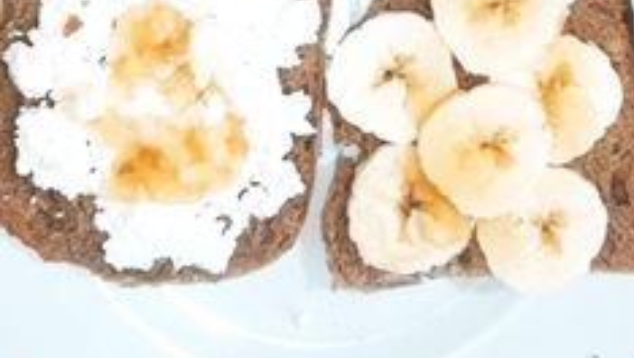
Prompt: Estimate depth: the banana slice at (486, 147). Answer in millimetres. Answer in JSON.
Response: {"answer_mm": 681}

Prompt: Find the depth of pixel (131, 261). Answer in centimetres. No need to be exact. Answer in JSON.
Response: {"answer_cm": 69}

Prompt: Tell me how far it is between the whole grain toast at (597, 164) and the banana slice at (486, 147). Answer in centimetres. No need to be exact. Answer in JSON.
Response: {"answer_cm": 4}

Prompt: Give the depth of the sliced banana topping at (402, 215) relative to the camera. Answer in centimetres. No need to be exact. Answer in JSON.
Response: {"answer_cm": 69}

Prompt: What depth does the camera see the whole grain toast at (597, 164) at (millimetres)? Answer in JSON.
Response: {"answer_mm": 699}

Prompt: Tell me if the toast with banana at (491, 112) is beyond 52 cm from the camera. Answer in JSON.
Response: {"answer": true}

